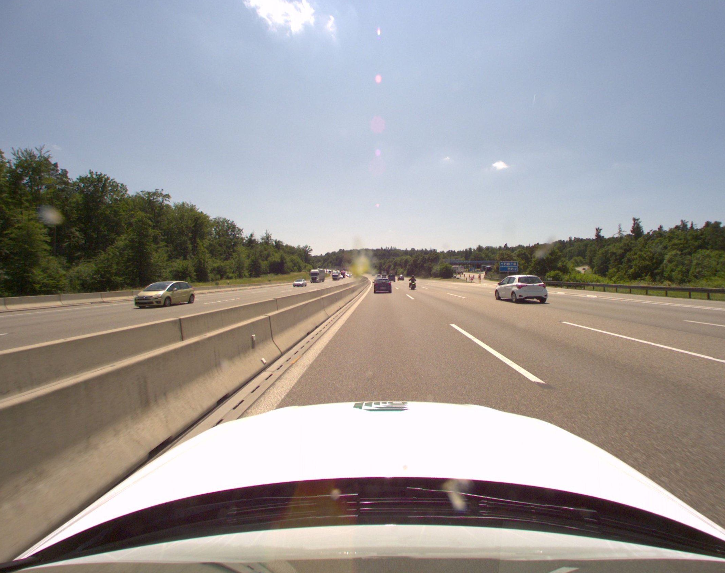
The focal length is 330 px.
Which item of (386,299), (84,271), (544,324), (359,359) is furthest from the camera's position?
(84,271)

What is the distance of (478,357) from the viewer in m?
6.10

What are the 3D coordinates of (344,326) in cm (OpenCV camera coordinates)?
(-51, 120, 1013)

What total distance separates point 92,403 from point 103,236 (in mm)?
99456

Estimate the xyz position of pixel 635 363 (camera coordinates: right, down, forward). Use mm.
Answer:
(4523, 1259, 5326)

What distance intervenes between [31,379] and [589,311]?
15.2 metres

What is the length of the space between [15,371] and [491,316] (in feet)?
38.8

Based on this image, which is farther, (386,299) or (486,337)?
(386,299)

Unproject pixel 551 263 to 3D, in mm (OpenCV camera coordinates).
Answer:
(35166, -4280, 59955)

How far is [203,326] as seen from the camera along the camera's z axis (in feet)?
24.7

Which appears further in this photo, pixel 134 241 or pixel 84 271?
pixel 134 241

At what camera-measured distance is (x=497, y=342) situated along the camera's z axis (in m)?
7.41

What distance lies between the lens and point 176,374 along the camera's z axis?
3.69 meters

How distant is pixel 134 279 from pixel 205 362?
253 feet

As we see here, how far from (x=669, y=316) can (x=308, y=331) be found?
1176cm

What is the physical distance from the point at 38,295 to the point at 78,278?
65.5 meters

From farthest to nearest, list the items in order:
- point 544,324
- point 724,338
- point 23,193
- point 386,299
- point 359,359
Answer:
1. point 23,193
2. point 386,299
3. point 544,324
4. point 724,338
5. point 359,359

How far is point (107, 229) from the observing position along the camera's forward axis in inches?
3239

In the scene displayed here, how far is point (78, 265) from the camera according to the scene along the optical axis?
64.7 m

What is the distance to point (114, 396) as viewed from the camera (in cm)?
285

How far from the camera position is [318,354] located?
21.8 feet

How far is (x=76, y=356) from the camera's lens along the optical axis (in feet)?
14.7

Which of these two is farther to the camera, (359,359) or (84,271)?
(84,271)
